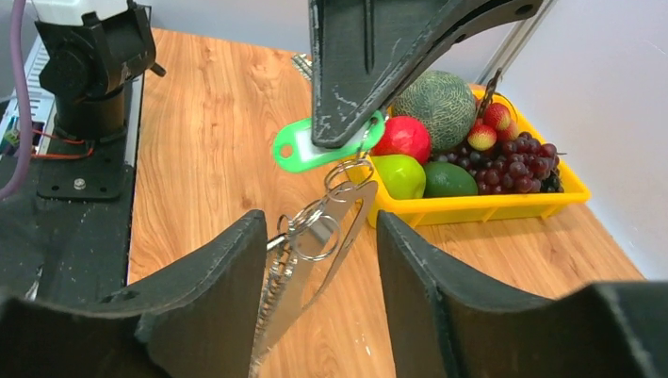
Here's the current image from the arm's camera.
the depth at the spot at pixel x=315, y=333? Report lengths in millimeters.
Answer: 379 millimeters
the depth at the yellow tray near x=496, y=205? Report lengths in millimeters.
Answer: 513 millimeters
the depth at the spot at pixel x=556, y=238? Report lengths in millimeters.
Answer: 609 millimeters
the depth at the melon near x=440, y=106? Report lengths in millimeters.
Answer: 542 millimeters
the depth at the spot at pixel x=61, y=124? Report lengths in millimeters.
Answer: 401 millimeters
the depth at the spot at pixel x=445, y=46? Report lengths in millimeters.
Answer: 176 millimeters
